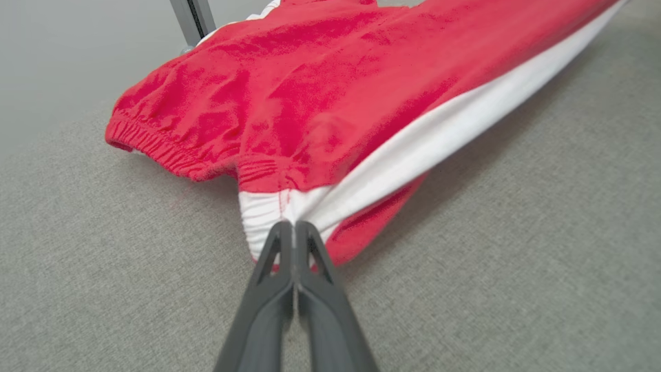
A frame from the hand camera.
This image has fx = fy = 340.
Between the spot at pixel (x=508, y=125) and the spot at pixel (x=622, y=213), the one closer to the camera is the spot at pixel (x=622, y=213).
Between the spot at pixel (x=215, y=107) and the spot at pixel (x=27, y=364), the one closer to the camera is the spot at pixel (x=27, y=364).
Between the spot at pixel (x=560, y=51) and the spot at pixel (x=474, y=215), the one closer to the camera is the spot at pixel (x=474, y=215).
